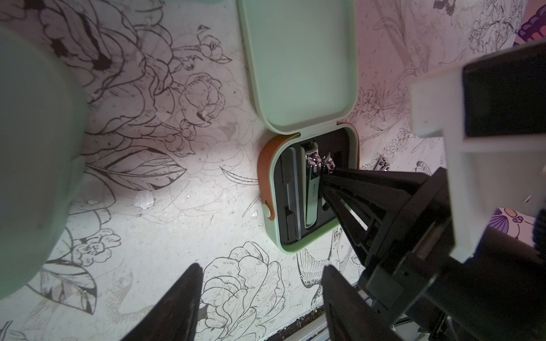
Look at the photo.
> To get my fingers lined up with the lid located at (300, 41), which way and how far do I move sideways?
1.1 inches to the right
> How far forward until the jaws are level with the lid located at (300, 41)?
~4.5 inches
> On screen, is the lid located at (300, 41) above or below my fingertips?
Above
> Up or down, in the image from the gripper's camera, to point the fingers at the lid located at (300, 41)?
Up
